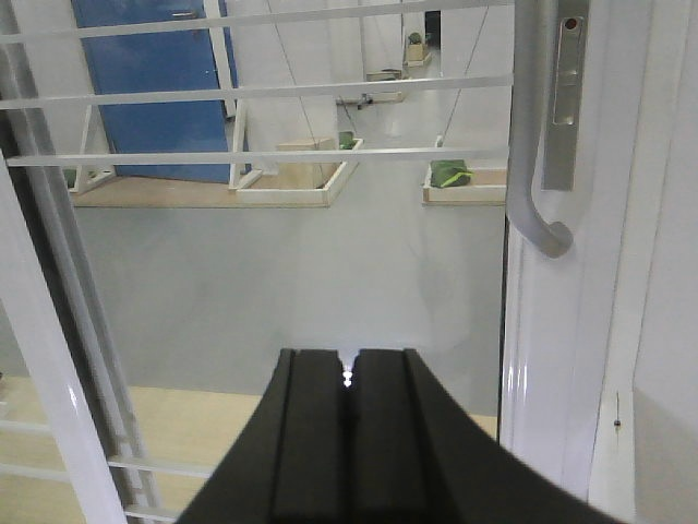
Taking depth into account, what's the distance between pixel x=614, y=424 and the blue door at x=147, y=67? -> about 61.6 centimetres
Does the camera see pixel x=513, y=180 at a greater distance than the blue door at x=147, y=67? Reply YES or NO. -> NO
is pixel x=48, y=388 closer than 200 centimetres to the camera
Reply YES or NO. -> YES
